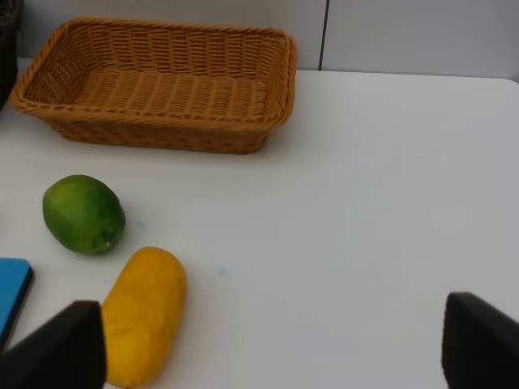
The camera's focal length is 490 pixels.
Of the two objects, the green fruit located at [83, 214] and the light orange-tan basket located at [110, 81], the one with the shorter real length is the green fruit.
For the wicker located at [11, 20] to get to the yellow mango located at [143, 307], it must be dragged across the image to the right.
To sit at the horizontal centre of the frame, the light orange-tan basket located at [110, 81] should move right.
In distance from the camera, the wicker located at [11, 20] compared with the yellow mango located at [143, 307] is farther.
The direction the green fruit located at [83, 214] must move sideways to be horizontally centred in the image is right.
